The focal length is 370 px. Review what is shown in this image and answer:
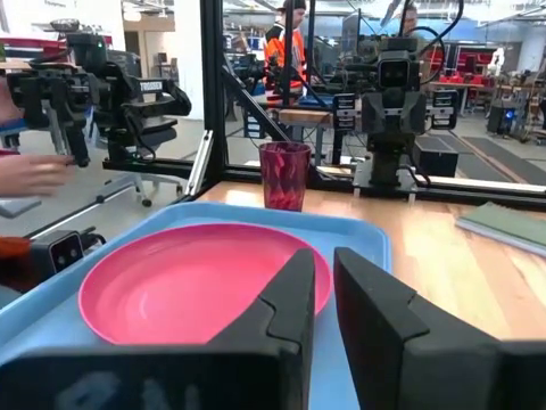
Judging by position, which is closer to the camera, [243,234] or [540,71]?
[243,234]

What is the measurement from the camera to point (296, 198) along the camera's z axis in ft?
2.097

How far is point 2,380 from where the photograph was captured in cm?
3.5

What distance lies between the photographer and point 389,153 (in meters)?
0.724

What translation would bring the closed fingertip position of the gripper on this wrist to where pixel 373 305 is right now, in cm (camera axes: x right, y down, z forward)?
(0.4, 0.1, -3.5)

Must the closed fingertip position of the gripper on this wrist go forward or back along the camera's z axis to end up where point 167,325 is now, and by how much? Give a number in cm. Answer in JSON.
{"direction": "forward", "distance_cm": 25.1}

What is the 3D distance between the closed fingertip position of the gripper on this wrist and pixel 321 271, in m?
0.316

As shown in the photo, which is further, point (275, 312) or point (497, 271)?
point (497, 271)

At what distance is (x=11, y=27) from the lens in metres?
4.209

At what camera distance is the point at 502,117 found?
4.939 metres

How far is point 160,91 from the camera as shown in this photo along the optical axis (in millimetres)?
985

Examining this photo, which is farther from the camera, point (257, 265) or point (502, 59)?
point (502, 59)

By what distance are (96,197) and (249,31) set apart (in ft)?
9.571

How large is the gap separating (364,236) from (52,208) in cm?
272.9

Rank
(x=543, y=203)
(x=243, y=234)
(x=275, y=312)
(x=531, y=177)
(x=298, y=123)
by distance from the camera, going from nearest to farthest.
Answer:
1. (x=275, y=312)
2. (x=243, y=234)
3. (x=543, y=203)
4. (x=298, y=123)
5. (x=531, y=177)

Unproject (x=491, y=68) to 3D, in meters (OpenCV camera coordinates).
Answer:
(2.942, -1.827, 4.798)

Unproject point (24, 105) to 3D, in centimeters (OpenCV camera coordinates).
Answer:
(-43.1, -17.3, 66.2)

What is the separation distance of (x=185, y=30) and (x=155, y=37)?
613mm

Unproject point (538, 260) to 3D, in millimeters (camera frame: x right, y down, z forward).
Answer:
(376, 78, 501)

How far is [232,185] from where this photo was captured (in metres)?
0.802

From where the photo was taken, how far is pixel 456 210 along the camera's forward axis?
2.225 ft

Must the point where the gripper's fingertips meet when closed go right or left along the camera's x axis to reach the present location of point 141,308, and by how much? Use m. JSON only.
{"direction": "left", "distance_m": 0.149}

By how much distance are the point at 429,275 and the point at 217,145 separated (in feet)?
1.718

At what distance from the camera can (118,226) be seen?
2.449m

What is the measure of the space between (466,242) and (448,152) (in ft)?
6.394

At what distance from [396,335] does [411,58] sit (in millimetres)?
587

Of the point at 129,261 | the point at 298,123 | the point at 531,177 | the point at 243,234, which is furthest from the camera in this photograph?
the point at 531,177
